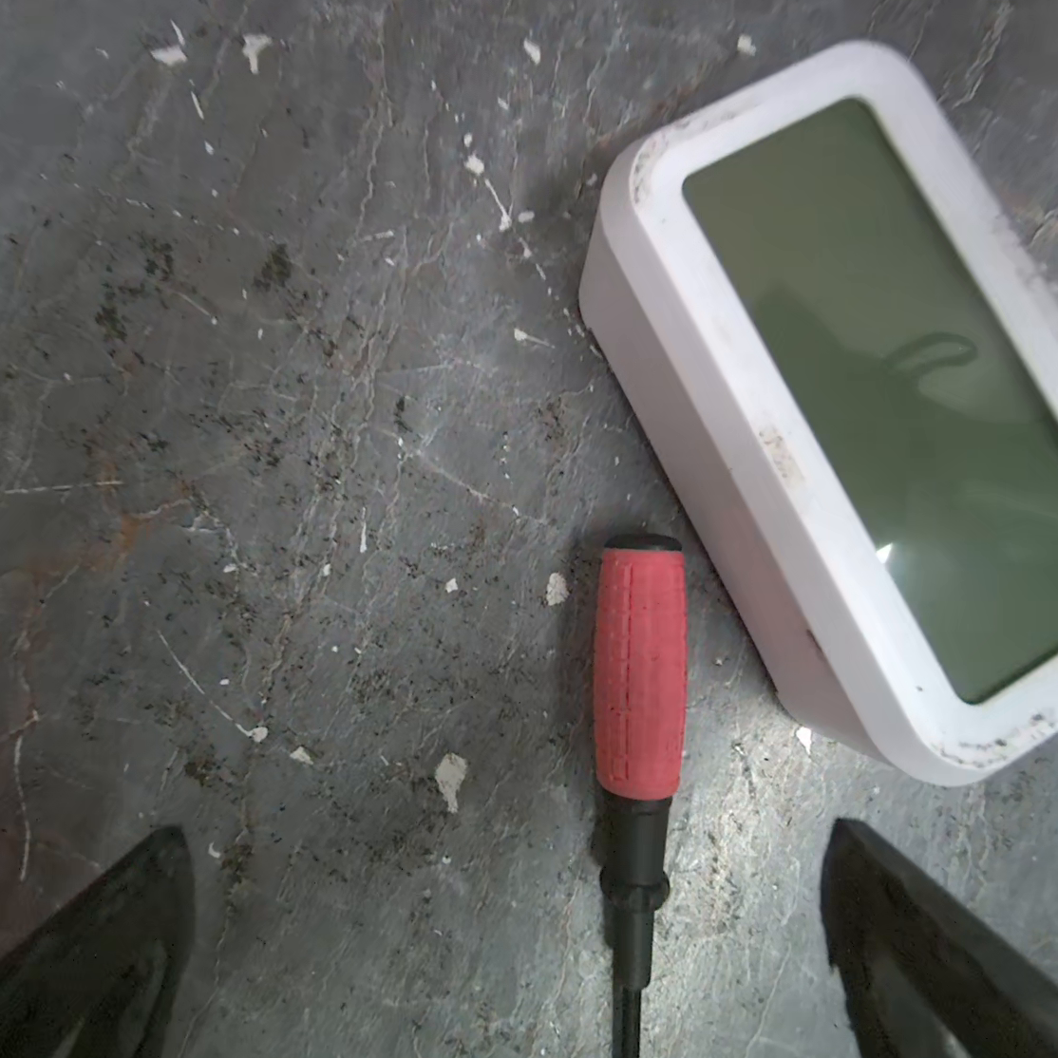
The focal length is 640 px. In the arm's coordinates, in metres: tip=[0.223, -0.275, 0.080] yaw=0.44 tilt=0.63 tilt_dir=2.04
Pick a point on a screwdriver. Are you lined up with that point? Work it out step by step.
Screwdriver: at (640, 625)
Spot straight below the gripper: (509, 777)
Error right in the picture ≈ 0.030 m
Error up in the picture ≈ 0.036 m
Picture right, in the arm's axes = (cos(yaw), sin(yaw)) = (cos(0.44), sin(0.44)) = (0.905, 0.426)
Picture up, in the arm's axes = (-sin(yaw), cos(yaw)) = (-0.426, 0.905)
Move = error right × picture right + error up × picture up = 0.030 × (0.905, 0.426) + 0.036 × (-0.426, 0.905) = (0.012, 0.045) m
Goal = tip + move = (0.223, -0.275) + (0.012, 0.045) = (0.235, -0.230) m
Length of the move = √(0.012² + 0.045²) = 0.047 m
Lined up (within 0.02 m)? 0.047 ≥ 0.02, so no
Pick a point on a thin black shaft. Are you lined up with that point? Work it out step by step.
Thin black shaft: at (628, 1029)
Spot straight below the gripper: (509, 777)
Error right in the picture ≈ 0.028 m
Error up in the picture ≈ -0.053 m
Picture right, in the arm's axes = (cos(yaw), sin(yaw)) = (cos(0.44), sin(0.44)) = (0.905, 0.426)
Picture up, in the arm's axes = (-sin(yaw), cos(yaw)) = (-0.426, 0.905)
Move = error right × picture right + error up × picture up = 0.028 × (0.905, 0.426) + (-0.053) × (-0.426, 0.905) = (0.048, -0.036) m
Goal = tip + move = (0.223, -0.275) + (0.048, -0.036) = (0.271, -0.311) m
Length of the move = √(0.048² + (-0.036)²) = 0.060 m
Lined up (within 0.02 m)? 0.060 ≥ 0.02, so no
